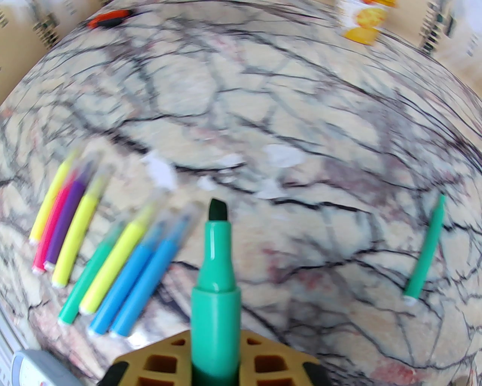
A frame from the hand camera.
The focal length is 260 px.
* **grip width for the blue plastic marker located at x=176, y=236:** 0.015 m
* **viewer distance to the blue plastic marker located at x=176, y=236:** 0.201 m
